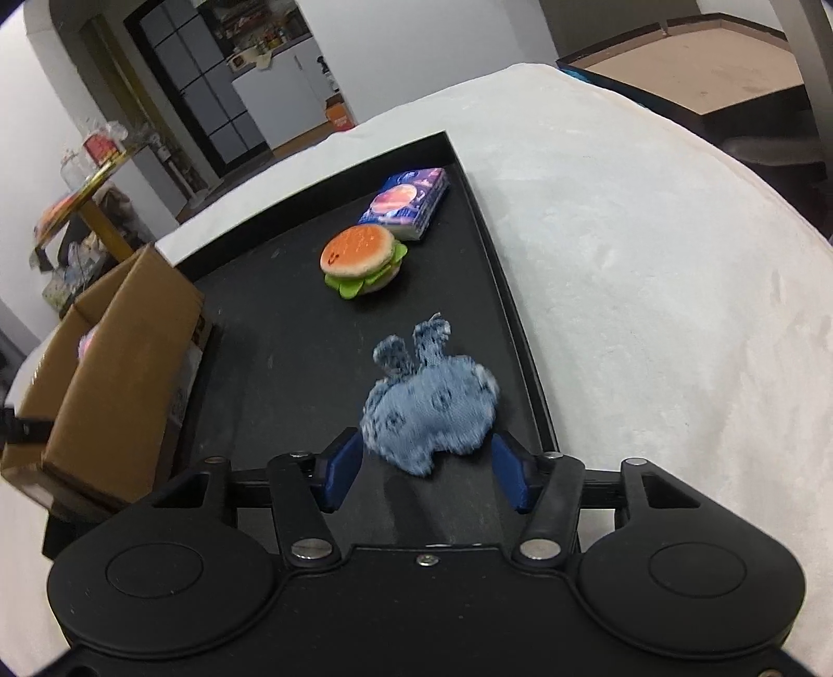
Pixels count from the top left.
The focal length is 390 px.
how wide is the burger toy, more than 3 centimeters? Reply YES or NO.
YES
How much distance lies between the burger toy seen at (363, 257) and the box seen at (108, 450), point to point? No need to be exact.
18 centimeters
